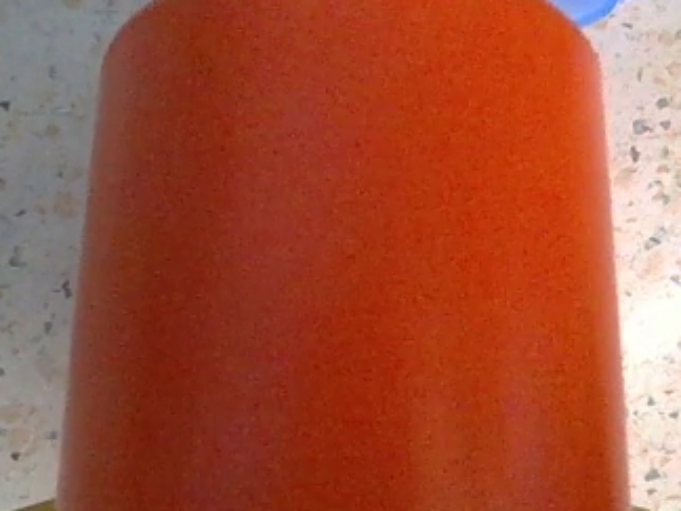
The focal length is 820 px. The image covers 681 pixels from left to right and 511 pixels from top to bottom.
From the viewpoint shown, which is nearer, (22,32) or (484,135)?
(484,135)

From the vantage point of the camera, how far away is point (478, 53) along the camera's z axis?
0.215ft

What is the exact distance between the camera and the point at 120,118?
2.73 inches

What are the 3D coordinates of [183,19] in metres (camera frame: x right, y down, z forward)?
(-0.013, -0.019, 0.066)

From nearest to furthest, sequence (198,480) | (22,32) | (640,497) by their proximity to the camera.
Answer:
(198,480)
(22,32)
(640,497)

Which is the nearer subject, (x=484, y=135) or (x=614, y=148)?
(x=484, y=135)

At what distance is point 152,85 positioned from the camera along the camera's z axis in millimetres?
67

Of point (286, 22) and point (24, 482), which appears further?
point (24, 482)

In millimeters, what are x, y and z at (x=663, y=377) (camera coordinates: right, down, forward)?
(62, 23, 159)

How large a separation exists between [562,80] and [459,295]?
0.92 inches

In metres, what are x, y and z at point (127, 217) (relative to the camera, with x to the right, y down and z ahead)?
(-0.017, -0.003, 0.066)

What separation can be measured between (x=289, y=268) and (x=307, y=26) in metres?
0.02

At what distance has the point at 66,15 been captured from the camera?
0.432ft

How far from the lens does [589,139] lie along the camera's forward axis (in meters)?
0.07

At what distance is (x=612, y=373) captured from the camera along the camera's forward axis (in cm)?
7.1

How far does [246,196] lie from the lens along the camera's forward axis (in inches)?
2.41

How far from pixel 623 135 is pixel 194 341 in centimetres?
11.4

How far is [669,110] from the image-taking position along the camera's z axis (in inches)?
5.95

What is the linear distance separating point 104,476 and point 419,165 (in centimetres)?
3.3

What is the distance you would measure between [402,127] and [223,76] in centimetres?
1.5

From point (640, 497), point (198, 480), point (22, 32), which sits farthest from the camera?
point (640, 497)

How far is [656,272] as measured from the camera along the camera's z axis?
0.510 ft
